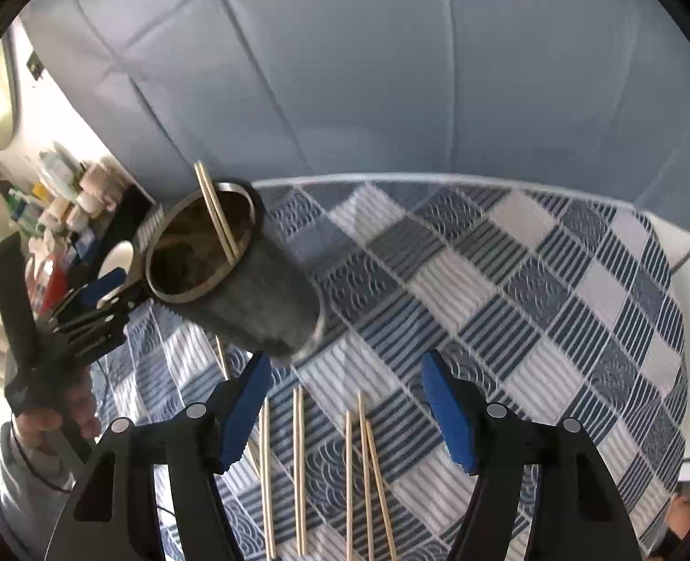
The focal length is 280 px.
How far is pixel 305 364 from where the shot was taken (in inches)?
11.25

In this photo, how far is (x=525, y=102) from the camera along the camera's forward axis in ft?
0.705

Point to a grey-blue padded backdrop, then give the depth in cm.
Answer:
[389, 80], 24.0 cm

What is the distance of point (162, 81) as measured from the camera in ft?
0.800

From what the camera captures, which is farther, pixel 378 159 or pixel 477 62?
pixel 378 159

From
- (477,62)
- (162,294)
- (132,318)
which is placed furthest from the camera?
(132,318)

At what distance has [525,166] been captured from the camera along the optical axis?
297 mm

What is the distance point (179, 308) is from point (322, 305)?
0.555 ft

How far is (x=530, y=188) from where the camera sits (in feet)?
1.056

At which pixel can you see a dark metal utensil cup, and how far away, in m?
[252,296], 0.181 m

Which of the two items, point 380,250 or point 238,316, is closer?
point 238,316

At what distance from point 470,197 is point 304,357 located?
0.290m

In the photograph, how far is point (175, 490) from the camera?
0.141ft

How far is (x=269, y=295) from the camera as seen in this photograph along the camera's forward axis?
196 millimetres

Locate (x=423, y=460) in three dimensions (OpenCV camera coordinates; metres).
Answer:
(0.075, 0.168, 0.218)

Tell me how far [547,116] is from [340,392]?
15.10 inches

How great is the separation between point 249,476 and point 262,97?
0.433m

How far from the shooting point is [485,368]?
9.66 inches

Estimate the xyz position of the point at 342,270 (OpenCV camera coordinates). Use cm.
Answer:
(-0.3, -1.1, 32.8)

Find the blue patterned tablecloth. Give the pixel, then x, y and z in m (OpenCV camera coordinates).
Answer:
(504, 300), at (0.173, 0.021, 0.271)
